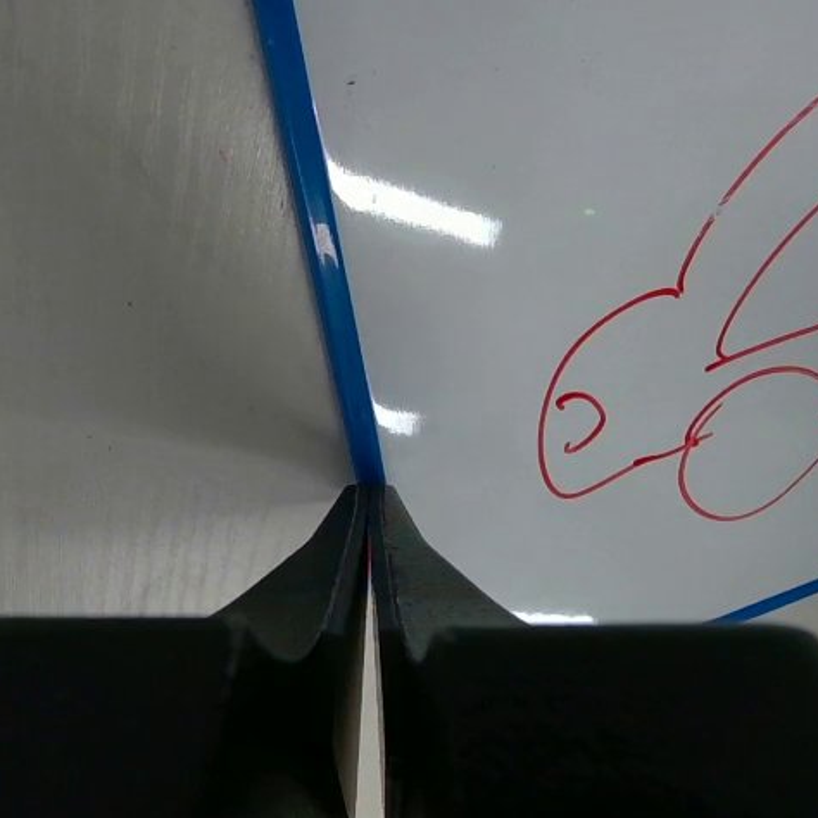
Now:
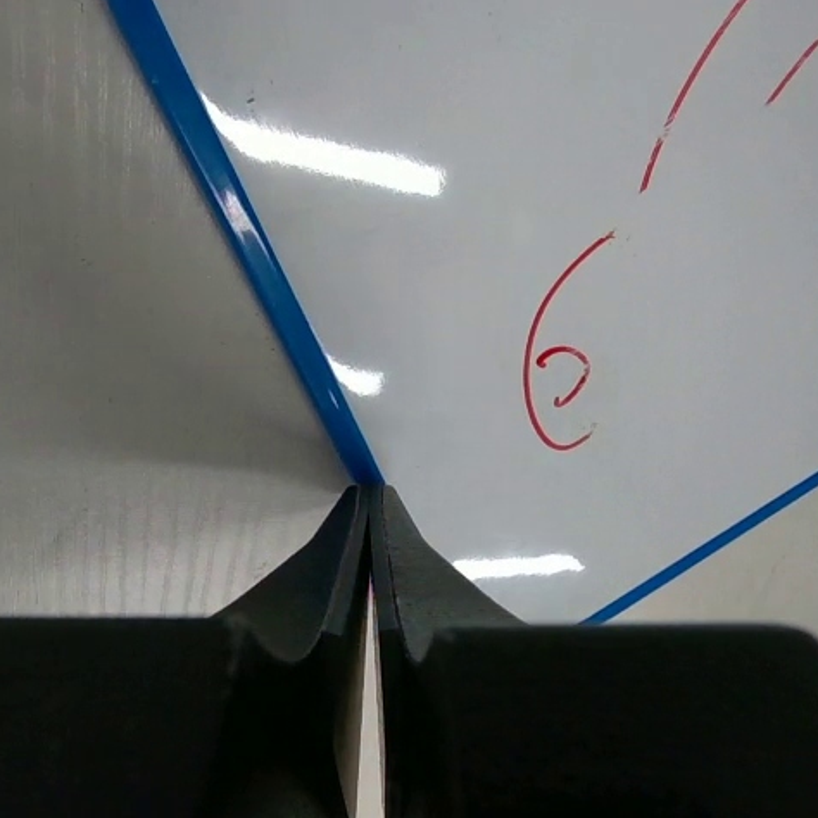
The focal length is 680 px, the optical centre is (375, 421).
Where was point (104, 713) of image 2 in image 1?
on the gripper
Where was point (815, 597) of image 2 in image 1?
out of view
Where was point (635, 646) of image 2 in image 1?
on the gripper
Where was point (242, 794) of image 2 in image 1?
on the gripper
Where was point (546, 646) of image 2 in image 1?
on the gripper
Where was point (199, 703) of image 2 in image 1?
on the gripper
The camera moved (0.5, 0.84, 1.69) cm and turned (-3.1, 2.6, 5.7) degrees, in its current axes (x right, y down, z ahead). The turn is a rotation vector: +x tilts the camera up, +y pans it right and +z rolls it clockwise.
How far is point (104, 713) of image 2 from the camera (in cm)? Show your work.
In image 1: it moves with the camera, so can't triangulate
Depth by eye: about 3.0 cm
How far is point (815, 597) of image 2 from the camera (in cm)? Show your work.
In image 1: out of view, so can't triangulate
Depth by eye: about 24.8 cm
